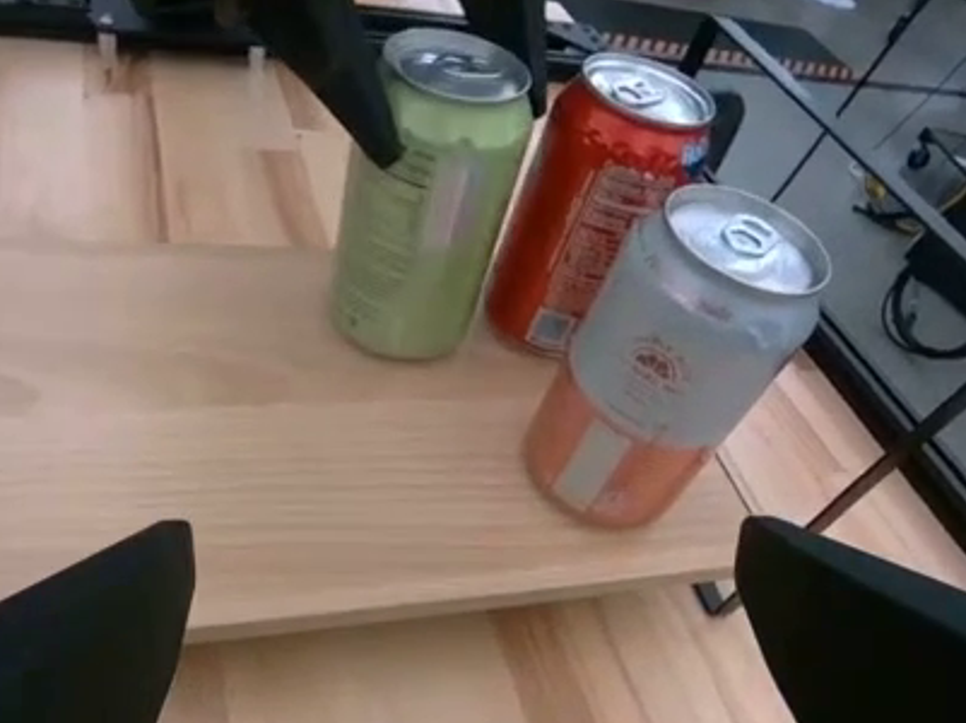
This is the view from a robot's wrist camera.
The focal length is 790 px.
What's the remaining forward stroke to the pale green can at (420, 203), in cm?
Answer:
About 20.4 centimetres
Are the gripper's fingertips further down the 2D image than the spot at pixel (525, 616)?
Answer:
No
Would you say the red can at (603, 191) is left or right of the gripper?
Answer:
Right
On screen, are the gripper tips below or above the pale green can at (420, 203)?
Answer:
Below
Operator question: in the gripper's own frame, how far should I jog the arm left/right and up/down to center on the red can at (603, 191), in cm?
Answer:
Right by 6.8 centimetres / up by 2.9 centimetres
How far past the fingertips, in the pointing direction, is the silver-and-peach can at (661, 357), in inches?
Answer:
About 5.7 inches
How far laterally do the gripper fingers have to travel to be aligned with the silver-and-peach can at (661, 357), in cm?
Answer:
Right by 7.2 centimetres
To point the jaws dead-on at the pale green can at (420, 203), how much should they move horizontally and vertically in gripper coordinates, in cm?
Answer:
Left by 0.4 centimetres / up by 2.6 centimetres
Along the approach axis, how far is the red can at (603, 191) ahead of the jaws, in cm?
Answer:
About 22.1 centimetres
